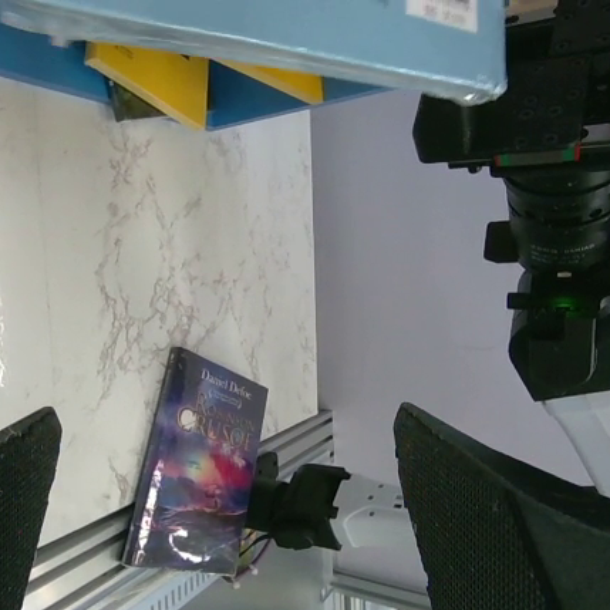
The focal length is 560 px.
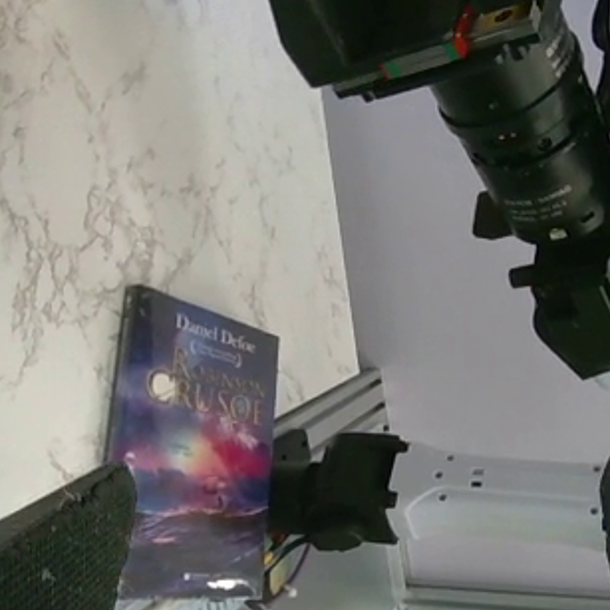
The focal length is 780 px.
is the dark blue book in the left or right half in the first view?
left
